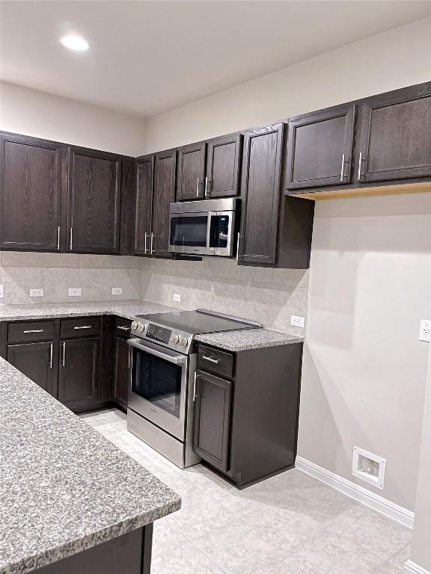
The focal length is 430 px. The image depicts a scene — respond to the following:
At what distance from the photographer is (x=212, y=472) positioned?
3.02 m

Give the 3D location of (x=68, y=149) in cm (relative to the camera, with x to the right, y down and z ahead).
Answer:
(-131, -122, 382)

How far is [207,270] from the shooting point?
3887 millimetres

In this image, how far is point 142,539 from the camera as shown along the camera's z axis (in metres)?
1.11

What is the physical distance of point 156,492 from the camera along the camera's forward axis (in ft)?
3.62

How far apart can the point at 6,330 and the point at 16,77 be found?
82.8 inches

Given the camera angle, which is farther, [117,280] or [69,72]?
[117,280]

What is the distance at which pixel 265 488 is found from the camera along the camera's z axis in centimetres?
286

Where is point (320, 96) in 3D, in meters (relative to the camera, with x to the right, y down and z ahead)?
(0.72, -1.31, 2.94)

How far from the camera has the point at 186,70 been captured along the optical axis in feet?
10.7

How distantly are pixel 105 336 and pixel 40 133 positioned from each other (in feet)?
6.40

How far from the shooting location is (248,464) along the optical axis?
2.88 m

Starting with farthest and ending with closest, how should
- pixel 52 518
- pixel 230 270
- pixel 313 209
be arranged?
pixel 230 270, pixel 313 209, pixel 52 518

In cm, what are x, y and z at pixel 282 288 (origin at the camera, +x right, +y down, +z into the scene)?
(50, 1, 324)

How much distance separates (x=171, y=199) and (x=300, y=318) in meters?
1.54

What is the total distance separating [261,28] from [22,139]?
85.7 inches

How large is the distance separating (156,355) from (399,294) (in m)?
1.75

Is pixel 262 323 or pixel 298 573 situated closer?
pixel 298 573

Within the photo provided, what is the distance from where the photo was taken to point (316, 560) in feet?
7.13

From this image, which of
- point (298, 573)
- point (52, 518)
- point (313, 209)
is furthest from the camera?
point (313, 209)

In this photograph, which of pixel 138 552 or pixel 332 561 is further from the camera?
pixel 332 561

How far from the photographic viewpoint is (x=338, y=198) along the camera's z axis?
2857mm

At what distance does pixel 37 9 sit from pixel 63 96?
153cm
